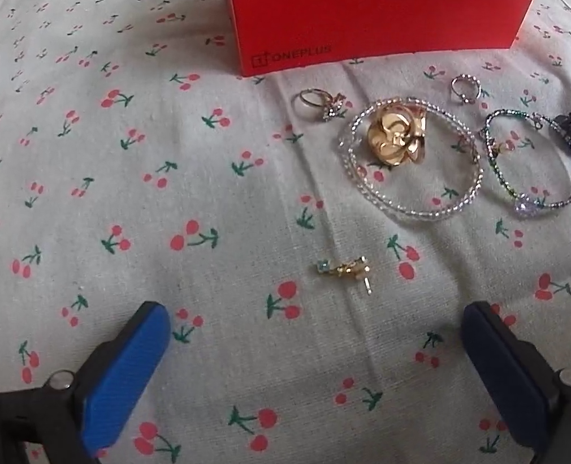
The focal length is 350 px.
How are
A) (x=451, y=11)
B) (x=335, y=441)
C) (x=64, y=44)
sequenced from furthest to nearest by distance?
(x=64, y=44) → (x=451, y=11) → (x=335, y=441)

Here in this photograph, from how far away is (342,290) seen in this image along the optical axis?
0.114 metres

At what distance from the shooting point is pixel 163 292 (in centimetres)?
11.8

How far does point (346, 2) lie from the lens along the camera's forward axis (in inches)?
5.21

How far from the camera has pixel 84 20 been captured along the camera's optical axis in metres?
0.199

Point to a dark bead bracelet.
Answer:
[531, 201]

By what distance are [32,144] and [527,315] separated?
0.242m

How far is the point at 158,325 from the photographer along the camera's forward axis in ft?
0.339

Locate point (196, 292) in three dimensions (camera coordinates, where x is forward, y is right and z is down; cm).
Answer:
(11.7, -3.1, 2.1)

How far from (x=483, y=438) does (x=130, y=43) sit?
0.255 meters

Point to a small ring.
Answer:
[466,88]

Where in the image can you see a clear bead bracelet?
[413, 207]

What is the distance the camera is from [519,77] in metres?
0.155

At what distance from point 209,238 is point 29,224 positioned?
0.302ft

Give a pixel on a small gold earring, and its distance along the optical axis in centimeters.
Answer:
(347, 270), 11.6 centimeters

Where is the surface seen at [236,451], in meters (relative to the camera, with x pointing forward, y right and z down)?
(0.092, -0.016, 0.068)

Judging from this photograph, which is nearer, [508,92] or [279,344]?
[279,344]

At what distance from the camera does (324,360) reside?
10.4 centimetres

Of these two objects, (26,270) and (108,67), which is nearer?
(26,270)

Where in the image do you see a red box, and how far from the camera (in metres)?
(373, 16), 0.141 metres

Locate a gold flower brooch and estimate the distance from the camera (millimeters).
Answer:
(395, 134), 139 millimeters

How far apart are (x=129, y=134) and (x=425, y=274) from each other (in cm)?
13.7

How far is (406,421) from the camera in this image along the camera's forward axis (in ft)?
0.299
